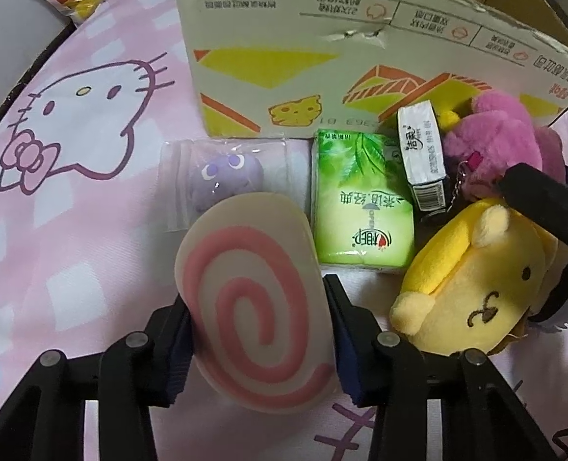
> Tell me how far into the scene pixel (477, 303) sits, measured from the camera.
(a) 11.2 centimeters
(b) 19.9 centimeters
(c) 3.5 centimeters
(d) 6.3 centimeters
(a)
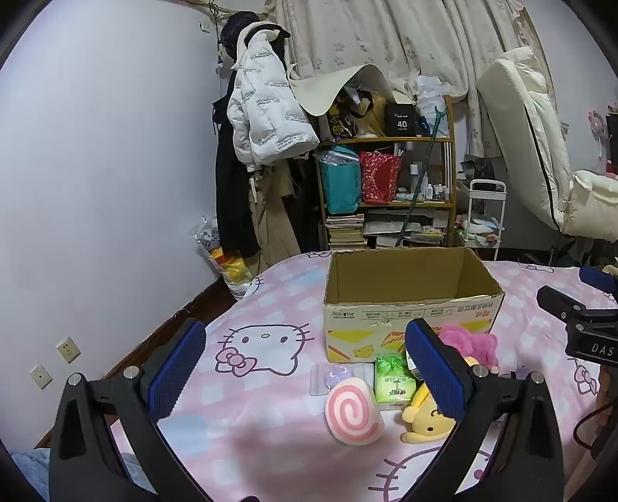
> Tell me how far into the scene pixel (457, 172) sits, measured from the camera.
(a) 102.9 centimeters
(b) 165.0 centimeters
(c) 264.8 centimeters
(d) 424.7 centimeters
(a)
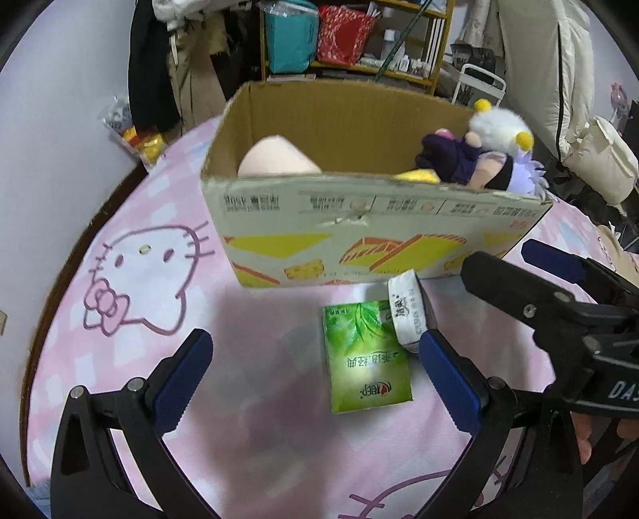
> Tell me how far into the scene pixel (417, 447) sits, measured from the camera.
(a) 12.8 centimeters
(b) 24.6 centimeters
(a)
